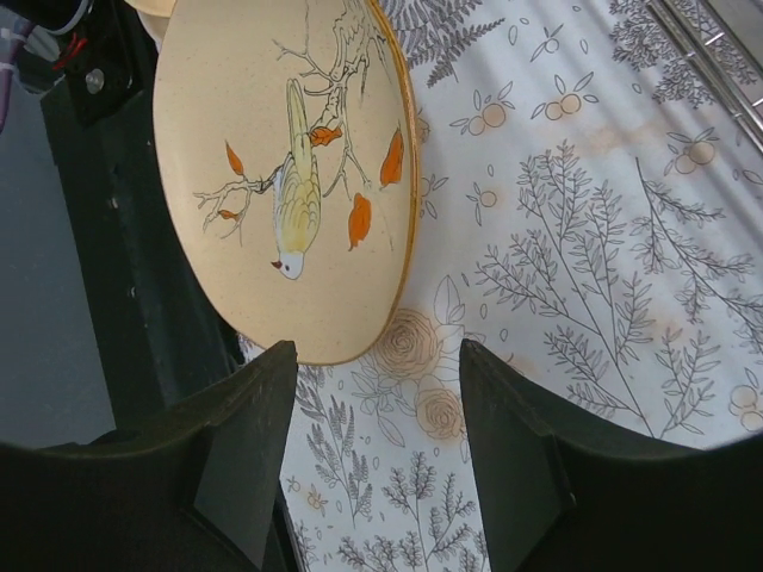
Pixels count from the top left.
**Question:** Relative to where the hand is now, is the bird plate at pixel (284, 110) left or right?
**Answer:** From what I can see, left.

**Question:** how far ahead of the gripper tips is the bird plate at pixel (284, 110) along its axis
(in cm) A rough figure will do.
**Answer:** 13 cm ahead.

